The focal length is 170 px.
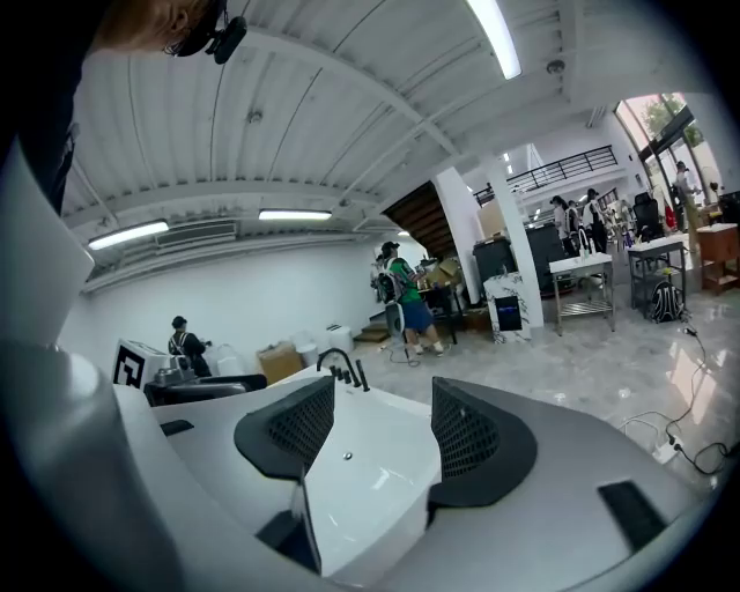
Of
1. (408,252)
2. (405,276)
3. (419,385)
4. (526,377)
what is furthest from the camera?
(408,252)

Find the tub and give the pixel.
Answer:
[371,474]

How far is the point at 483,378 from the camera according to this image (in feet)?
4.732

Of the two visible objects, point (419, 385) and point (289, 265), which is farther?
point (289, 265)

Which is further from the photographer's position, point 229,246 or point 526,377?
point 229,246

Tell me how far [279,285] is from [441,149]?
12.354 feet

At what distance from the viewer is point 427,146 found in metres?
2.058

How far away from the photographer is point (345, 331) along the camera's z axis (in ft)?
11.447

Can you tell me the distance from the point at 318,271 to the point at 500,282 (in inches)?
139.12

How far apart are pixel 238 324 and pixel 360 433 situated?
3049 millimetres

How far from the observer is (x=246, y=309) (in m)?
2.749

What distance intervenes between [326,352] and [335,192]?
2.585 meters

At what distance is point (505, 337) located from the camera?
73.45 inches

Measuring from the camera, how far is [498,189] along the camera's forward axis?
1.850m

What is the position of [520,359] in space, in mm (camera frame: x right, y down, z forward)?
(1450, 658, 1458)

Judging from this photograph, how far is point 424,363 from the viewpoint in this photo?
2.133 metres

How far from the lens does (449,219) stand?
8.791ft

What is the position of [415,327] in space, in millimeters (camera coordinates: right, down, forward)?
(448, 410, 2158)
